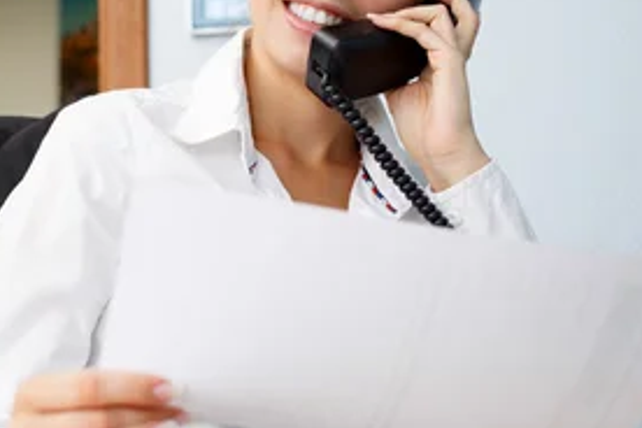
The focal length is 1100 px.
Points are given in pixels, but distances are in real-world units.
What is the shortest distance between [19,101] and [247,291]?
13.0 ft

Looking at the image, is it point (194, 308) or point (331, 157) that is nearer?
point (194, 308)

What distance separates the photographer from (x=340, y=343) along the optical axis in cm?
56

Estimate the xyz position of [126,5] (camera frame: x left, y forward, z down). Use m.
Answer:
(0.34, 1.89, -0.37)

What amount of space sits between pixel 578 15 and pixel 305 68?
30.7 inches

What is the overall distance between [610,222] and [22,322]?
3.83 ft

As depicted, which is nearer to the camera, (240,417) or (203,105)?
(240,417)

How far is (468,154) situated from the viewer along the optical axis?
1167 millimetres

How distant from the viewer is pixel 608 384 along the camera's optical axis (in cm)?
64

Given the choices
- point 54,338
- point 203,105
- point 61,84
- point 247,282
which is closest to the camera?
point 247,282

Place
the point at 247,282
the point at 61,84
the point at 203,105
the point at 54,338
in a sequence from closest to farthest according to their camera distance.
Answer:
the point at 247,282, the point at 54,338, the point at 203,105, the point at 61,84

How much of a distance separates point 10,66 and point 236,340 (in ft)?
13.1

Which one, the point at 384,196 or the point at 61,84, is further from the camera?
the point at 61,84

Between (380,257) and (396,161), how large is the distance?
2.19 ft

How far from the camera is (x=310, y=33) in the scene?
4.00ft

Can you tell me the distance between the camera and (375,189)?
4.19 feet

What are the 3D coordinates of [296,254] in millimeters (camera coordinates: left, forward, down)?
(12, 537, 20)

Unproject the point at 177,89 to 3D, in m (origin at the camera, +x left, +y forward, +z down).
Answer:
(0.17, 1.26, -0.14)

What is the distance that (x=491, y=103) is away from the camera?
72.6 inches

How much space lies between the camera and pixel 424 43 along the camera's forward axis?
1206 mm

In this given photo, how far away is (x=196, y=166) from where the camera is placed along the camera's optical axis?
1123 mm

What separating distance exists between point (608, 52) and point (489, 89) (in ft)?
0.64

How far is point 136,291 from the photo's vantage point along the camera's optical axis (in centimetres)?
55
